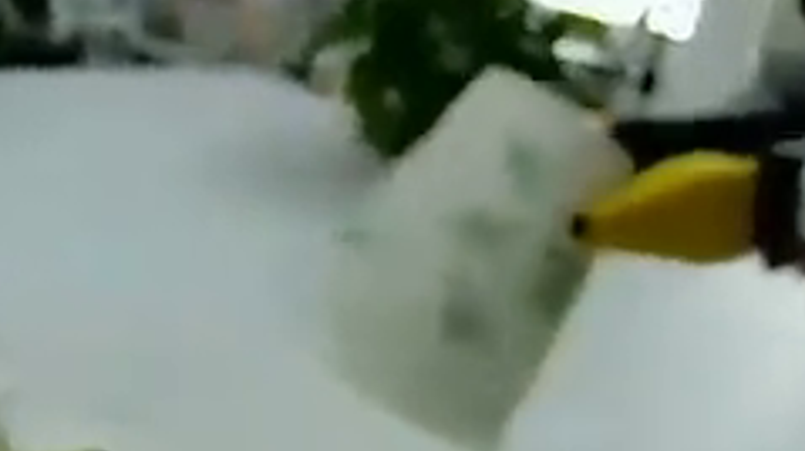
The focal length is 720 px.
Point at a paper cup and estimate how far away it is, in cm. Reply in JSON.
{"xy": [459, 260], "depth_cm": 16.4}
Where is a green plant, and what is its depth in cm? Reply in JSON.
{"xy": [442, 18], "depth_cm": 73.9}
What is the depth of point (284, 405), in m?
0.44
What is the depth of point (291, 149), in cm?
94.9
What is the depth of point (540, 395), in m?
0.54
